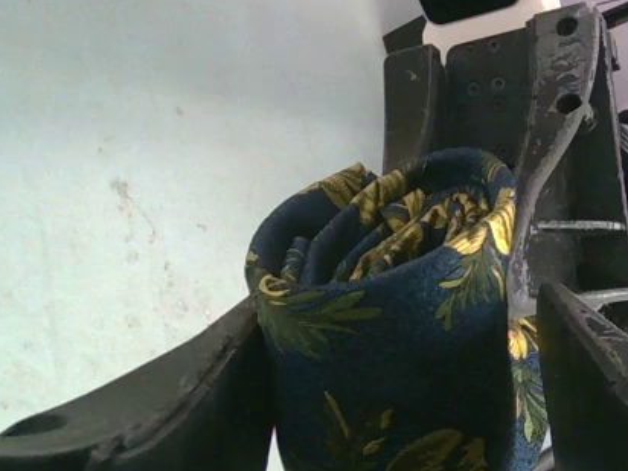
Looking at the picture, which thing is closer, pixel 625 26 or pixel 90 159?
pixel 90 159

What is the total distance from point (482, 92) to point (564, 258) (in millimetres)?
78

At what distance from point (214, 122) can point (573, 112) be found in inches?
12.14

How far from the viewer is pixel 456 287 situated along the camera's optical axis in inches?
4.12

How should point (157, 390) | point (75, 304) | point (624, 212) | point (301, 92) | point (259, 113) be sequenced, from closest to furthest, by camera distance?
point (157, 390)
point (624, 212)
point (75, 304)
point (259, 113)
point (301, 92)

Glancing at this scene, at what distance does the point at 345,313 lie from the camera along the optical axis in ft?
0.341

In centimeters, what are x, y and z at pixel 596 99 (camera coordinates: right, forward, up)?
(9.6, 21.0, 4.6)

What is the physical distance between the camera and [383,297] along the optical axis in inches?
4.02

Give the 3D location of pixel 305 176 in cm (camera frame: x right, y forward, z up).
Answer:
(-0.5, 51.0, 4.6)

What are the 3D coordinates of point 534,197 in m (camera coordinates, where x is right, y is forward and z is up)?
(0.060, 0.172, 0.010)

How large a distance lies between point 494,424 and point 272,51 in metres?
0.446

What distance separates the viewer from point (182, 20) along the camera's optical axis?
1.522ft

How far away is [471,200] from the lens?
0.129 m

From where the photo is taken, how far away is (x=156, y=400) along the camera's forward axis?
84 mm

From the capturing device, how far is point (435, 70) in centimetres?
23.7

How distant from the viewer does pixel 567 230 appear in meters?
0.190

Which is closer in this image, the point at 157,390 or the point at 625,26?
the point at 157,390

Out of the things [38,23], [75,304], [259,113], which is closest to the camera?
[75,304]

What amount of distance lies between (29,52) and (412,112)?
249 millimetres

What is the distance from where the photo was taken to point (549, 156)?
0.182 metres

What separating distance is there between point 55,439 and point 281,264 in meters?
0.065

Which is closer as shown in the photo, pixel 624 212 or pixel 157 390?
pixel 157 390

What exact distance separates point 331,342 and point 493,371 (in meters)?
0.030
